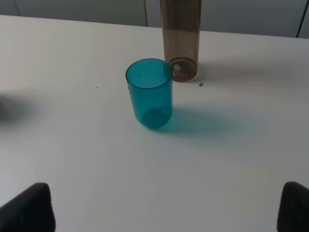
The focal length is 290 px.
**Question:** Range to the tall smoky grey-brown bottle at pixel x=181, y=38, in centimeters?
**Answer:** Around 46.2 cm

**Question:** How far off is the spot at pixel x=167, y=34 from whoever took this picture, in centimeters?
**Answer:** Around 46.4 cm

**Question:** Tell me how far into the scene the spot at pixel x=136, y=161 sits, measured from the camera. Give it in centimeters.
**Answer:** Around 43.3 cm

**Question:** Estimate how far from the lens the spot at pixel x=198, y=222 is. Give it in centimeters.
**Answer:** Around 36.8 cm

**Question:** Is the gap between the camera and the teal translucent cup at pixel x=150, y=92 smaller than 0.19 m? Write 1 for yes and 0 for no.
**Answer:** 0

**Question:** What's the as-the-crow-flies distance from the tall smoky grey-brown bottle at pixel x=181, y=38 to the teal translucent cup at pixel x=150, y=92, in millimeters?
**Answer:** Around 119 mm

